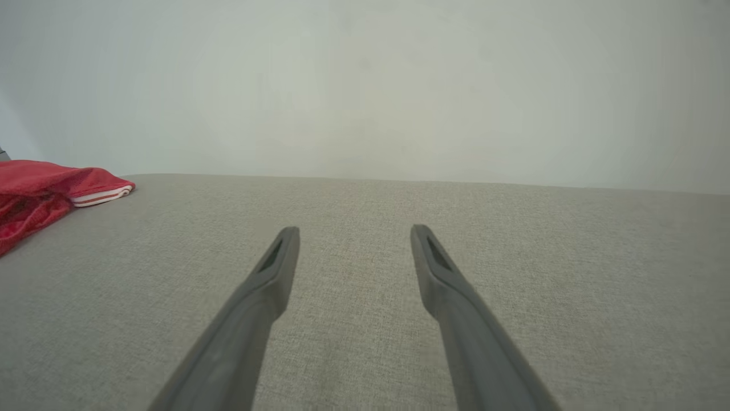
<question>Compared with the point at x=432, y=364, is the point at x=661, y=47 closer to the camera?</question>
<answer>nope</answer>
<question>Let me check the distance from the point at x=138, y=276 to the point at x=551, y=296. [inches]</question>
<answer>roughly 12.9 in</answer>
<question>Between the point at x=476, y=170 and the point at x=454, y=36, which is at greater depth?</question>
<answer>the point at x=476, y=170</answer>
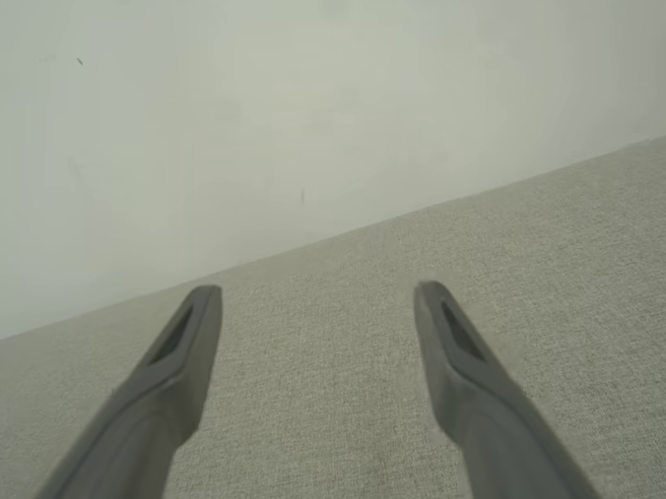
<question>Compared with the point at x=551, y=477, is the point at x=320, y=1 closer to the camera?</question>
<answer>nope</answer>
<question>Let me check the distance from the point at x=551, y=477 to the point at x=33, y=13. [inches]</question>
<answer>roughly 28.0 in</answer>
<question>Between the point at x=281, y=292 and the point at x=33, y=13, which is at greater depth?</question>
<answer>the point at x=33, y=13</answer>
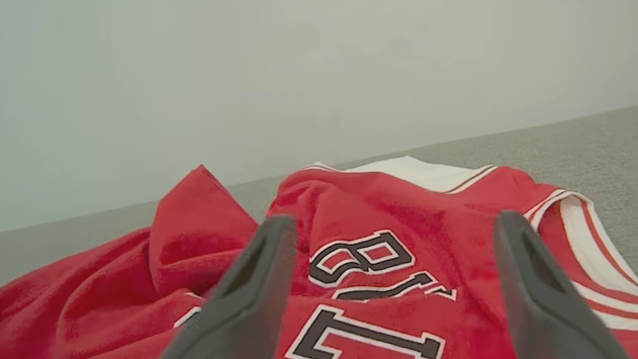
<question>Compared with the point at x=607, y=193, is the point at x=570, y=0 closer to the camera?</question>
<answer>nope</answer>
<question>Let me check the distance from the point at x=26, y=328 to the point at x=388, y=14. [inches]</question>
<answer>roughly 19.0 in</answer>
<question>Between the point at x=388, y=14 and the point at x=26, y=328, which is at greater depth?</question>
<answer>the point at x=388, y=14</answer>
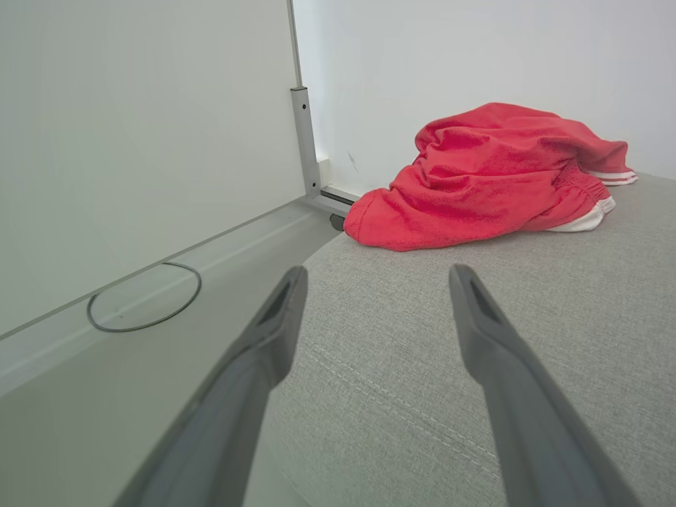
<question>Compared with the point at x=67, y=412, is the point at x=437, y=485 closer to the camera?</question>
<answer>yep</answer>
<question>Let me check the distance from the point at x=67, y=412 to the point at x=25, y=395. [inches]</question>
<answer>roughly 4.6 in</answer>
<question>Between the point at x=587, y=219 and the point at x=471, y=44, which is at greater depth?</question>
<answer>the point at x=471, y=44</answer>
